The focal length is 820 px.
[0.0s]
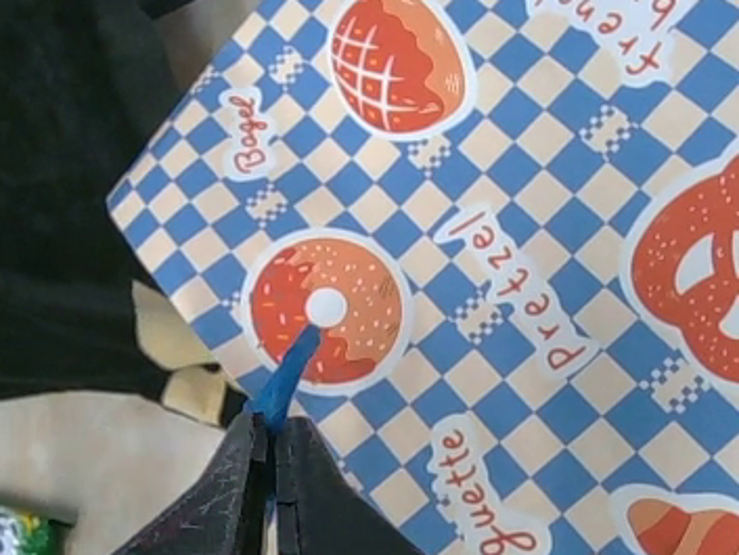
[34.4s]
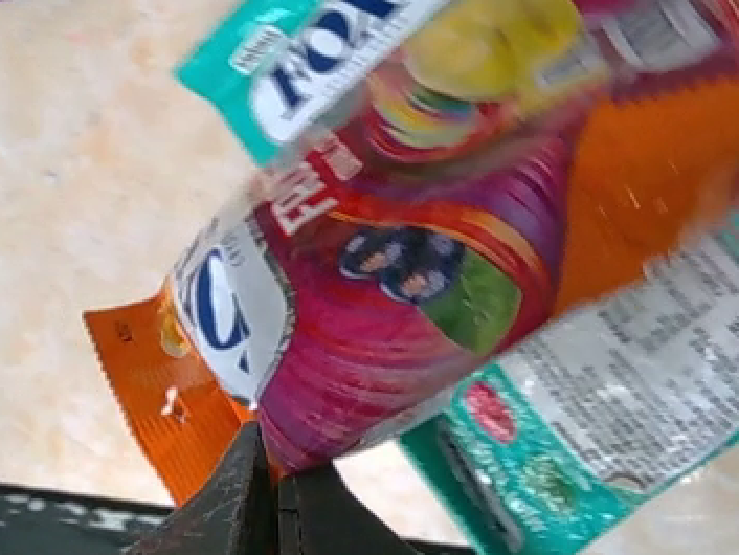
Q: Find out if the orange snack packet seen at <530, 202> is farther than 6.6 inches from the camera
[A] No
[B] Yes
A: [A]
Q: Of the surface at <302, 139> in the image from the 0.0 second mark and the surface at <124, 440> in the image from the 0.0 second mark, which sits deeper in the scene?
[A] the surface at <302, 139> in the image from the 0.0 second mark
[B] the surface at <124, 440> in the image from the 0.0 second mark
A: [B]
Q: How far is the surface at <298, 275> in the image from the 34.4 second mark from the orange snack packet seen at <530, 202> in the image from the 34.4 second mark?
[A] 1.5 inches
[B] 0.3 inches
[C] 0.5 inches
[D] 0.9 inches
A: [A]
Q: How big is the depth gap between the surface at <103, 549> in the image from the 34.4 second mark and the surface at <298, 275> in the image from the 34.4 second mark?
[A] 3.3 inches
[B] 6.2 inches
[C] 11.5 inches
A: [C]
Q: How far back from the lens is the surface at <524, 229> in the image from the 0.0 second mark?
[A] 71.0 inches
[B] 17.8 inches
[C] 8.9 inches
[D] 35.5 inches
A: [C]
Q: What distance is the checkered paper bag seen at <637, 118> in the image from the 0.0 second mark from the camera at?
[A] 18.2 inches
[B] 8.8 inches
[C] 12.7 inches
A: [B]
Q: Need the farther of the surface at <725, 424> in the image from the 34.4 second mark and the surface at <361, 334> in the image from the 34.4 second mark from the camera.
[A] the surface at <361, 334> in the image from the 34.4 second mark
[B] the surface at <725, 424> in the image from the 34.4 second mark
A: [B]
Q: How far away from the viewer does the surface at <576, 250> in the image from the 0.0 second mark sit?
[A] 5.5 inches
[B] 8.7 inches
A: [B]
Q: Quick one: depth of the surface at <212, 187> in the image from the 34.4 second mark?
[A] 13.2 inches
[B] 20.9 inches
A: [A]
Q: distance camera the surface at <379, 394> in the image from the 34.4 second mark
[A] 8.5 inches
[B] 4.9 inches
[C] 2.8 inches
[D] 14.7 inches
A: [B]
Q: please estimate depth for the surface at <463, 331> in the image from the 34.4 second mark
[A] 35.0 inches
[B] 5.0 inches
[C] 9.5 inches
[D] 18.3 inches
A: [B]
